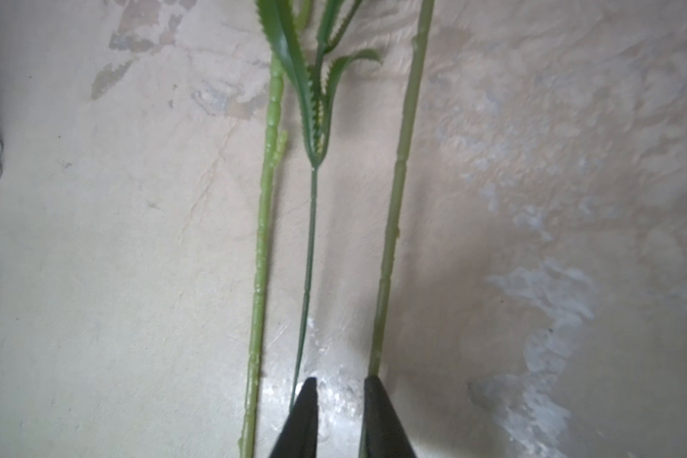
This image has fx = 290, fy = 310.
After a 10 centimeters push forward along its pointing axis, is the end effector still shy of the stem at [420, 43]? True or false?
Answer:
False
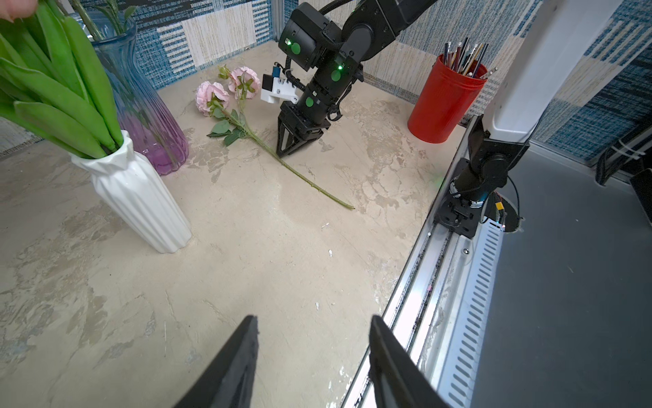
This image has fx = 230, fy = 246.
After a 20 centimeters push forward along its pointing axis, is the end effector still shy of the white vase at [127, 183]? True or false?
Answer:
False
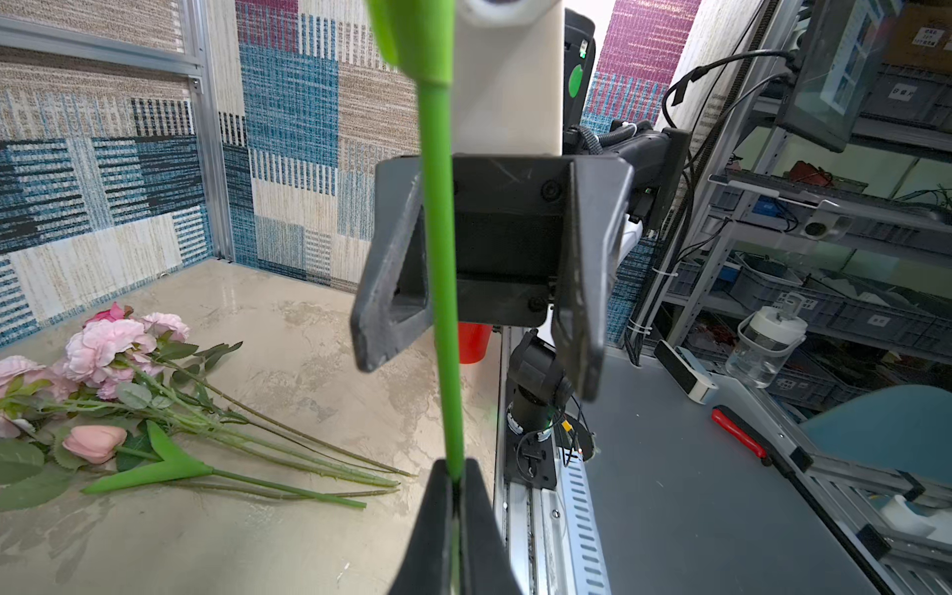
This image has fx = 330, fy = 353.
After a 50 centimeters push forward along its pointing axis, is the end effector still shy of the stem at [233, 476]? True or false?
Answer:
False
